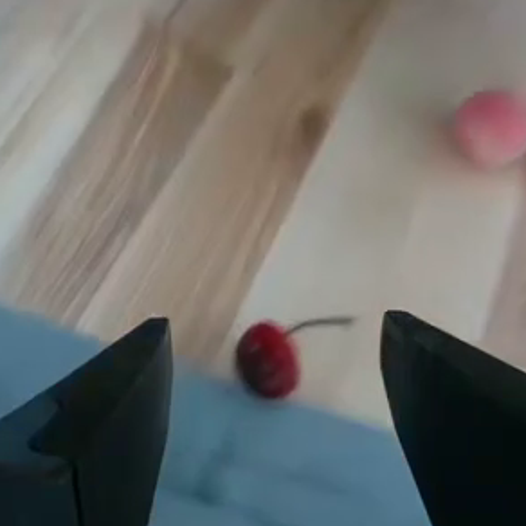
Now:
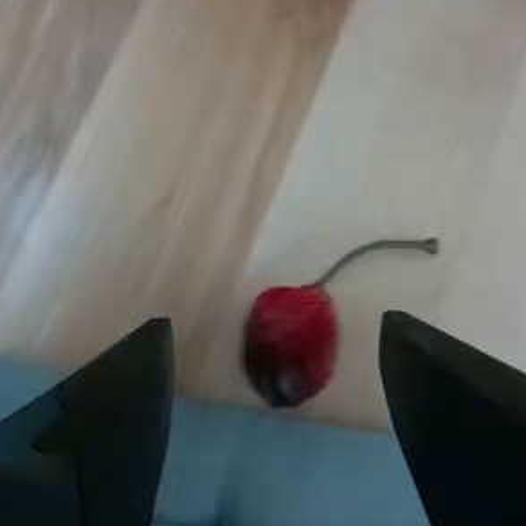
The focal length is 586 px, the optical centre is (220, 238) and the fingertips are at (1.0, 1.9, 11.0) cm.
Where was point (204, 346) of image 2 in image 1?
[210, 357]
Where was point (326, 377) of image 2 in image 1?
[292, 388]
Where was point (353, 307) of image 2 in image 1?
[306, 352]
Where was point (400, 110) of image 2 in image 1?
[340, 227]
